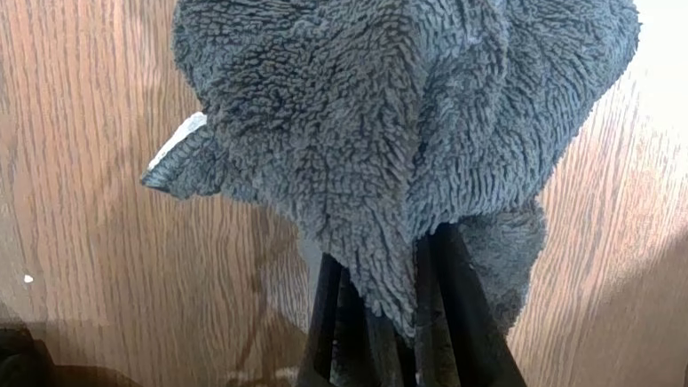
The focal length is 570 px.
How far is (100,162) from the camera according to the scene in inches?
18.95

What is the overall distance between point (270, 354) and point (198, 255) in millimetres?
124

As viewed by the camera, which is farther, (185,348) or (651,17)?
(185,348)

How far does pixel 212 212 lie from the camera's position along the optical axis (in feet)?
1.634

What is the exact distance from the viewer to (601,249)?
0.534 meters

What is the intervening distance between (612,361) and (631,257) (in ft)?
0.406

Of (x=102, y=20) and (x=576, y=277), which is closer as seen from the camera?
(x=102, y=20)

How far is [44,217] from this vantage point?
0.500m

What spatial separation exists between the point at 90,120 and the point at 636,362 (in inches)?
22.81

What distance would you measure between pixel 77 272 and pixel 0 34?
210 millimetres

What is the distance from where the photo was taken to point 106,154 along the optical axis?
479mm

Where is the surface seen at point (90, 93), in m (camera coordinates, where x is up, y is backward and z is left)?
(0.078, -0.459, 0.202)

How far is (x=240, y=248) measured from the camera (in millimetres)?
511

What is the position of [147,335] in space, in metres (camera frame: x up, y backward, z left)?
(-0.138, -0.544, 0.190)

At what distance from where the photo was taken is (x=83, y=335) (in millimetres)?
546

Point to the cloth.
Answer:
[395,86]

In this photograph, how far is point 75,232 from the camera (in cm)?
50.5

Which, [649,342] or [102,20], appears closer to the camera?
[102,20]
